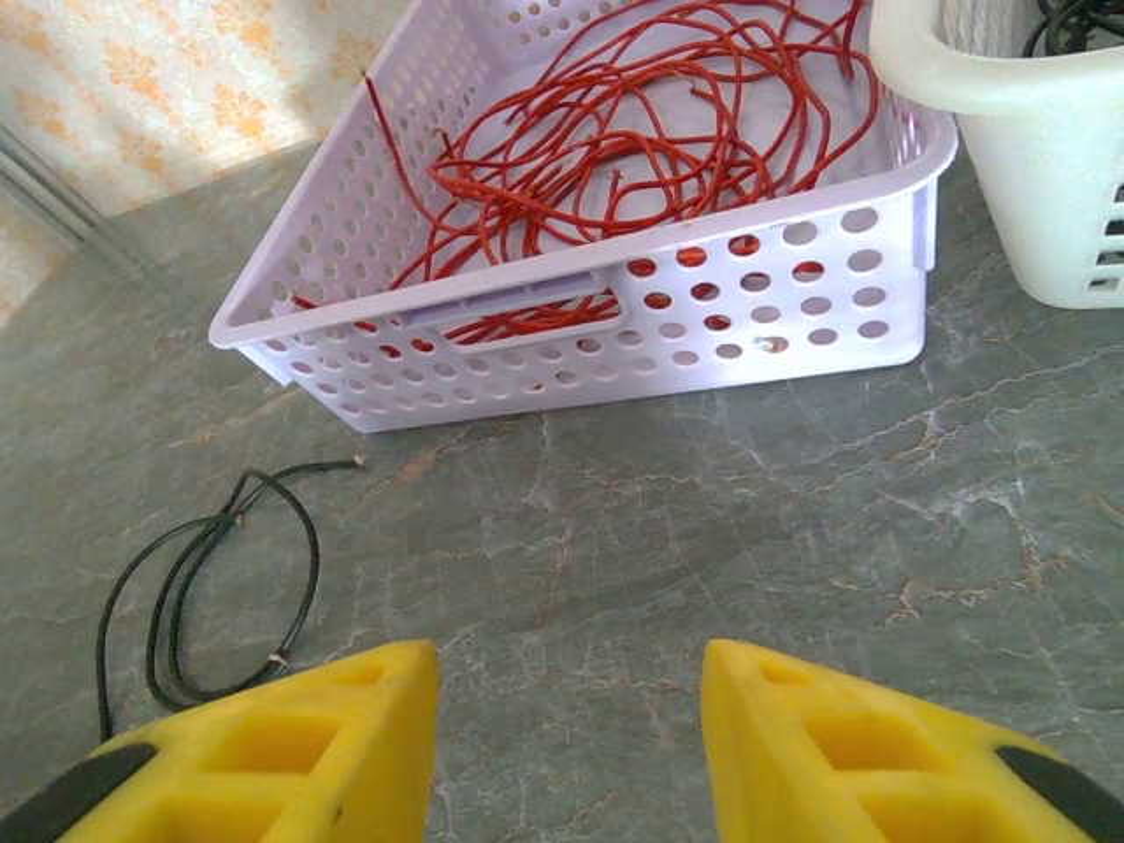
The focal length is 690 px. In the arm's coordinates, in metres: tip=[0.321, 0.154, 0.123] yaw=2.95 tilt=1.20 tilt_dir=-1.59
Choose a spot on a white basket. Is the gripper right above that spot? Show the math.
White basket: at (1040, 118)
Spot straight below the gripper: (754, 819)
Error right in the image ≈ 0.098 m
Error up in the image ≈ 0.099 m
Image right, in the arm's axes = (cos(yaw), sin(yaw)) = (cos(2.95), sin(2.95)) = (-0.982, 0.190)
Image up, in the arm's axes = (-sin(yaw), cos(yaw)) = (-0.190, -0.982)
Move = error right × image right + error up × image up = 0.098 × (-0.982, 0.190) + 0.099 × (-0.190, -0.982) = (-0.115, -0.079) m
New position = tip + move = (0.321, 0.154) + (-0.115, -0.079) = (0.206, 0.075) m
Length of the move = √((-0.115)² + (-0.079)²) = 0.140 m
Lined up (within 0.02 m)? 0.140 ≥ 0.02, so no
